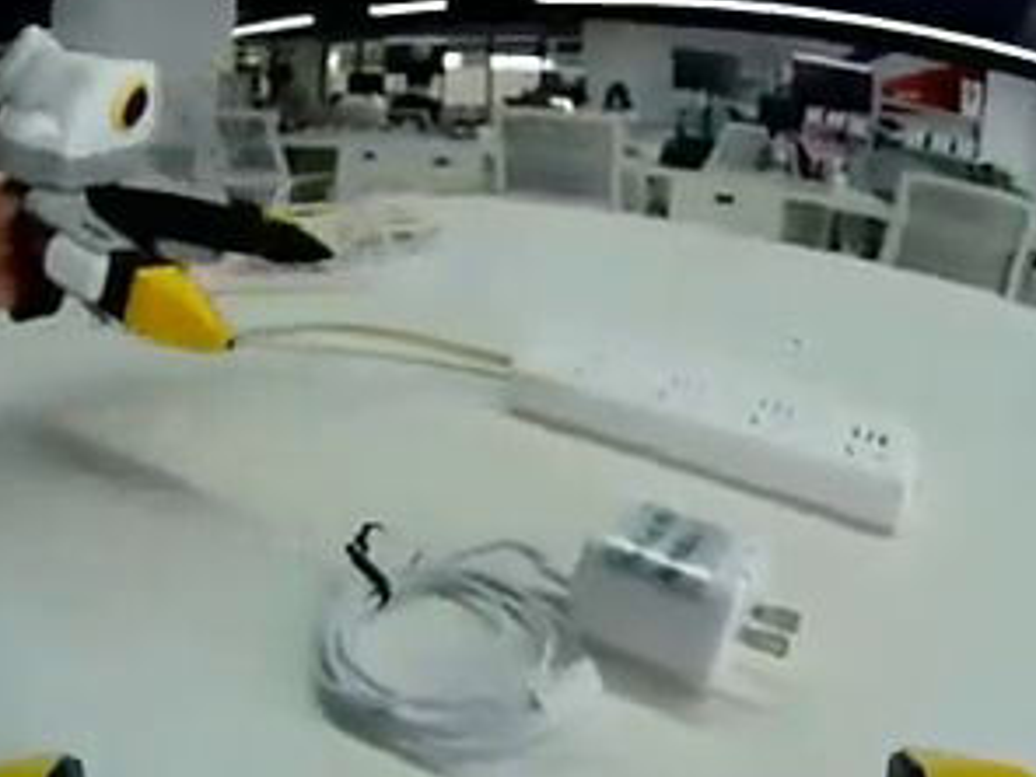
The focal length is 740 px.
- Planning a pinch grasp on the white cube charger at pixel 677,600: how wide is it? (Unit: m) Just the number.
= 0.046
